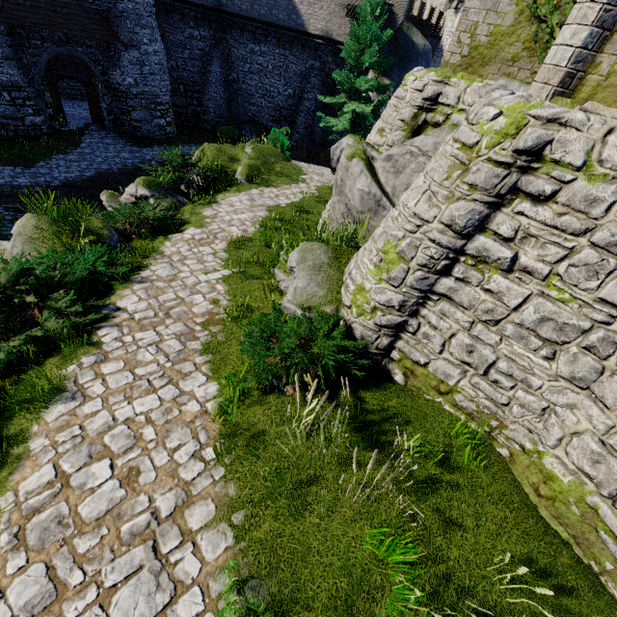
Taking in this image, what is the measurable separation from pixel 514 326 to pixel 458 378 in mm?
1232

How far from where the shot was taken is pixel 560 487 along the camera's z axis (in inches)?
167

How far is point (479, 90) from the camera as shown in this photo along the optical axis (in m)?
6.64

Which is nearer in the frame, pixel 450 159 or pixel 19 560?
pixel 19 560

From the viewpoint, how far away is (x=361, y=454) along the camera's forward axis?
4.45 m

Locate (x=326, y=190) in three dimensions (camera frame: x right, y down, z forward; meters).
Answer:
(0.85, -5.63, 14.72)

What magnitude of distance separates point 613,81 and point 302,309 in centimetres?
503

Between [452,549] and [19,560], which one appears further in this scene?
[452,549]

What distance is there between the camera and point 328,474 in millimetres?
4148

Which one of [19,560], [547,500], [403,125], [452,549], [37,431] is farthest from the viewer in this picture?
[403,125]

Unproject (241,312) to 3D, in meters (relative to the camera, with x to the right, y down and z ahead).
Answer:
(-1.42, 0.09, 6.52)

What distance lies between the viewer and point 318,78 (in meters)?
23.7

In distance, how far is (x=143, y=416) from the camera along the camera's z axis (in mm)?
4348

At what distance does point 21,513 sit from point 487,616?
5157mm

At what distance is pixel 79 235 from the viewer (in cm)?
805

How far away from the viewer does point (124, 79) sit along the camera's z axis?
67.3ft

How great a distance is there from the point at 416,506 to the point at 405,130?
307 inches

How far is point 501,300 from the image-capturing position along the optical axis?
14.8 ft

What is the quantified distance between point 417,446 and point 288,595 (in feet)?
8.38

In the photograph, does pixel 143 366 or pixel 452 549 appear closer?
pixel 452 549

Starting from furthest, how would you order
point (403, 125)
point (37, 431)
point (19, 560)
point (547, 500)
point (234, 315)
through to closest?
point (403, 125) > point (234, 315) > point (547, 500) > point (37, 431) > point (19, 560)

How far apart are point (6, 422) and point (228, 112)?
2940 centimetres

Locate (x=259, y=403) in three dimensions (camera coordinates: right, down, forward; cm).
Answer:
(-75, 147, 476)
